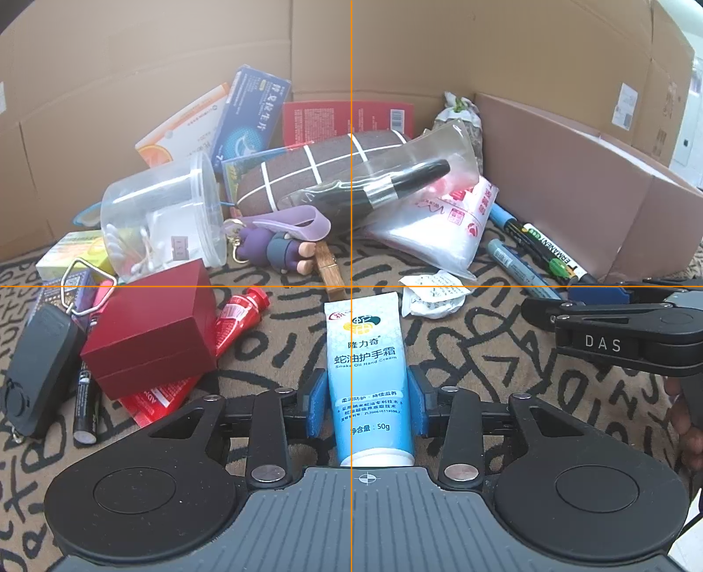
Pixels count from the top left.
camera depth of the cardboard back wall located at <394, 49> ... 28.6 centimeters.
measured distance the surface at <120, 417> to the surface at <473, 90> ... 47.4 centimeters.
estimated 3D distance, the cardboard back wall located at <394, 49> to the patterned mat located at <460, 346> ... 32.0 centimeters.
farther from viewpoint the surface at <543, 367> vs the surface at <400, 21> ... The surface at <400, 21>.
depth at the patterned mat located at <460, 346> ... 19.0 centimeters.
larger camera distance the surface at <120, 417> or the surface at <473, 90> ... The surface at <473, 90>.
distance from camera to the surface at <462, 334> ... 19.8 centimeters.
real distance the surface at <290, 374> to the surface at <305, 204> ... 12.3 centimeters.
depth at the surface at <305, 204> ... 22.8 centimeters.
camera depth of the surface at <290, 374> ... 17.1 centimeters.
